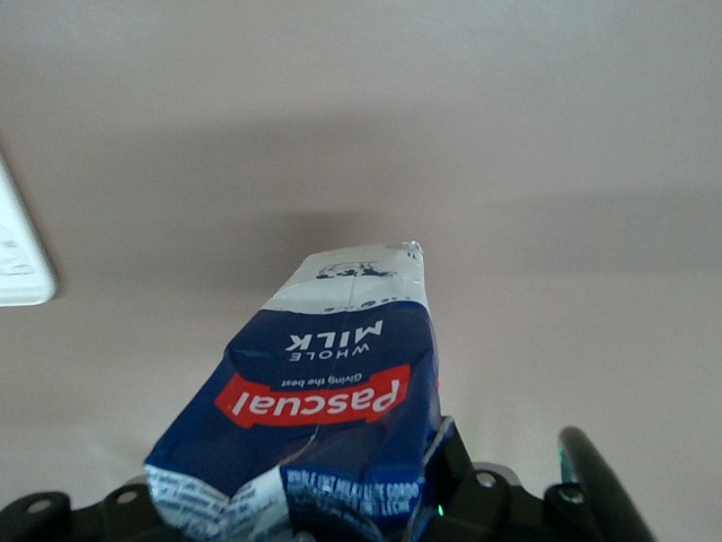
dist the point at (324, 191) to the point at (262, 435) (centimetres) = 35.3
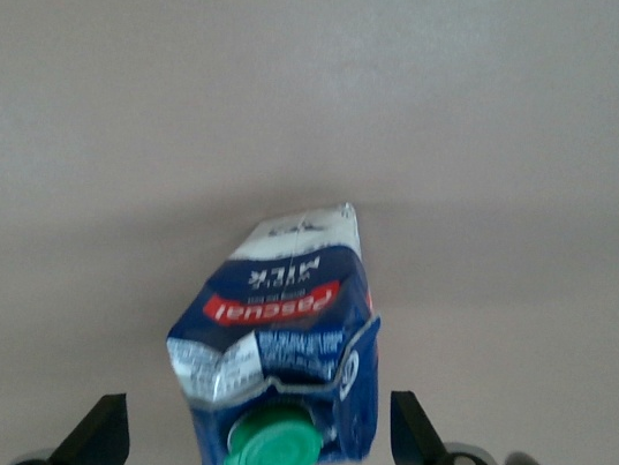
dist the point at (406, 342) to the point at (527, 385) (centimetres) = 10.7
